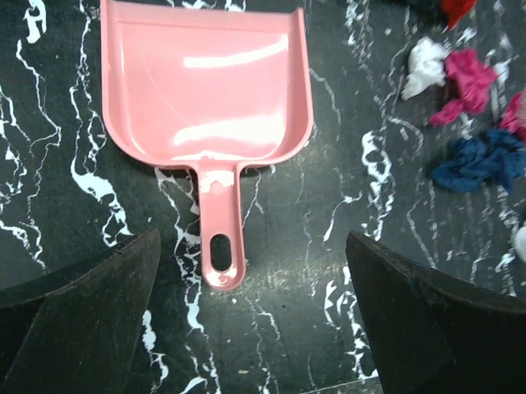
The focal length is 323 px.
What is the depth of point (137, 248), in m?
0.121
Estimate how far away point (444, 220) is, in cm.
28.1
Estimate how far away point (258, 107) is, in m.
0.246
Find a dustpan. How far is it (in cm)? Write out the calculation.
Position in the image: (206, 91)
Endpoints: (118, 145), (307, 142)
Size in pixels = sqrt((307 - 118)**2 + (145 - 142)**2) = 189 px
Actual size ~ 12.6 cm
Depth = focal length * actual size / size in pixels = 323 * 12.6 / 189 = 21.5 cm
